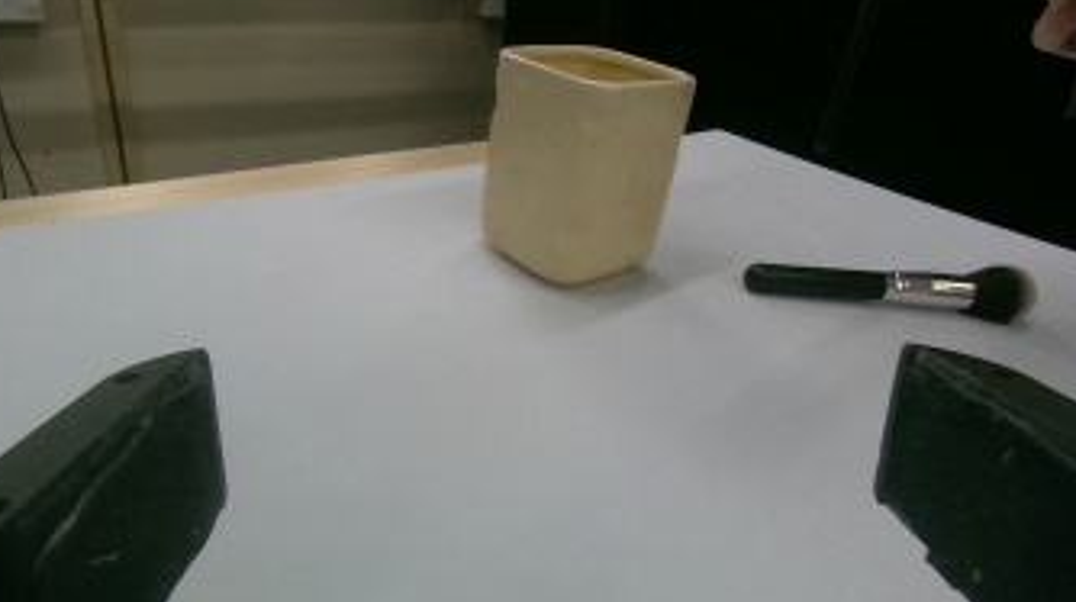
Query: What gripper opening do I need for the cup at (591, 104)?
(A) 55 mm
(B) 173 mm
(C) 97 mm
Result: C
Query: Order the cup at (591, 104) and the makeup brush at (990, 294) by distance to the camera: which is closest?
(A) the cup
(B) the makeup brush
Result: A
